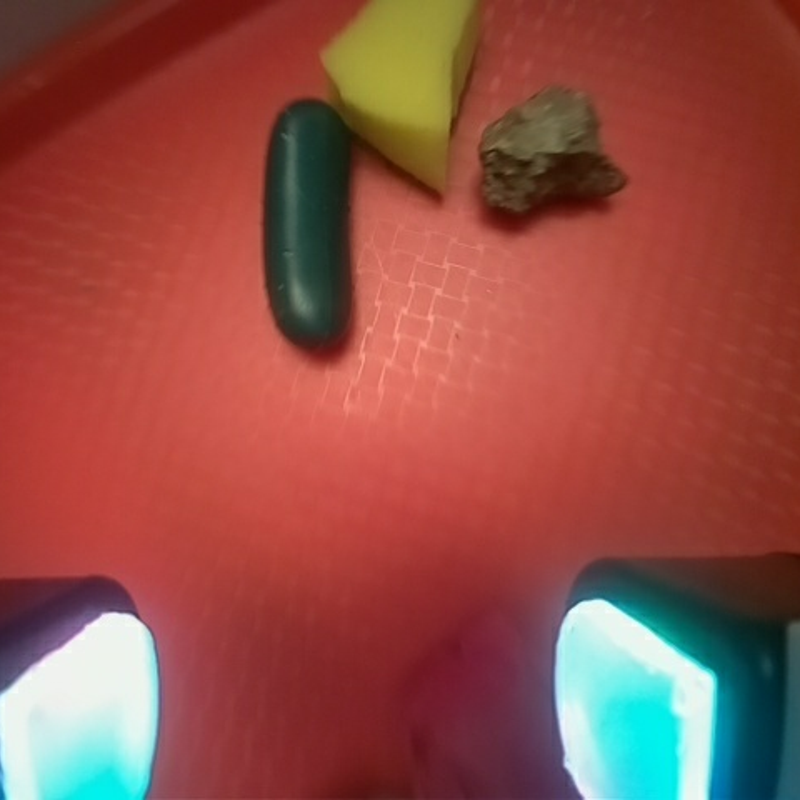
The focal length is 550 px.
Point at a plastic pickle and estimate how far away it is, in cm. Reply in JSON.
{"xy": [309, 219], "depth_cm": 15.4}
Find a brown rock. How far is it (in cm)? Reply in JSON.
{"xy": [549, 150], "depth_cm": 13.7}
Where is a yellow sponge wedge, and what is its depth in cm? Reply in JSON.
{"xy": [410, 75], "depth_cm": 14.4}
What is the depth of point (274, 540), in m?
0.17
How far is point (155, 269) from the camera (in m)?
0.18
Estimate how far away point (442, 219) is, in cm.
16.7
